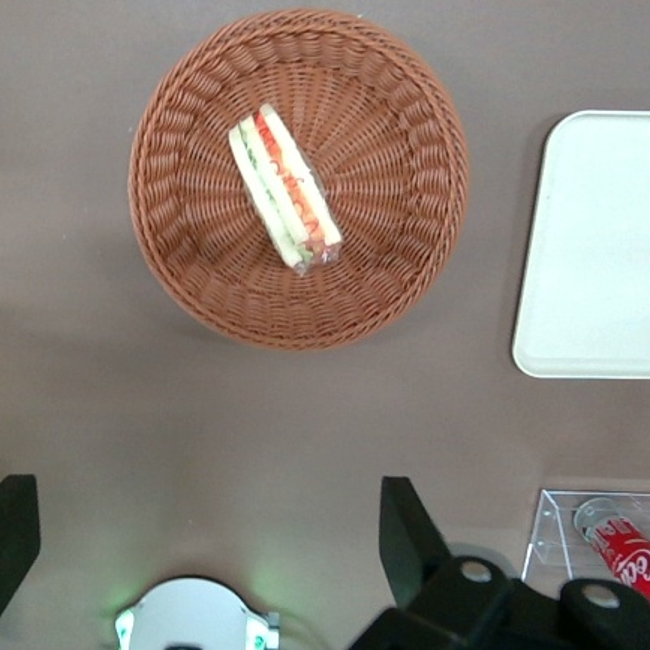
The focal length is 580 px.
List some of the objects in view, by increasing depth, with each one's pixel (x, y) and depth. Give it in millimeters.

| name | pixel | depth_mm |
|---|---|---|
| wrapped sandwich | [283, 187] | 462 |
| brown wicker basket | [382, 134] | 524 |

